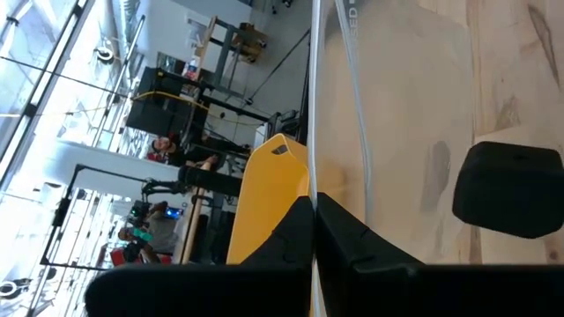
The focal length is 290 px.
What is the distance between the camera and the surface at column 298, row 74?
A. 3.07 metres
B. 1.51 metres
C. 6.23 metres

A. 3.07 metres

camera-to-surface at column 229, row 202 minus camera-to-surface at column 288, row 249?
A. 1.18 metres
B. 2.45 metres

B. 2.45 metres

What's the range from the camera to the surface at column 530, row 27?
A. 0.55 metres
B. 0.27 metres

B. 0.27 metres

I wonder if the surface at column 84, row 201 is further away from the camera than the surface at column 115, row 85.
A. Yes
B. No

B. No

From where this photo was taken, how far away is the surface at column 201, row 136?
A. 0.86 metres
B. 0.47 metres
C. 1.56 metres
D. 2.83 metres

D. 2.83 metres

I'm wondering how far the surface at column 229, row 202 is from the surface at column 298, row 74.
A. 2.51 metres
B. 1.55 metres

B. 1.55 metres

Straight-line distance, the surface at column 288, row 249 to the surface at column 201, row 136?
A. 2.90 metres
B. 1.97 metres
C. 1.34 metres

A. 2.90 metres

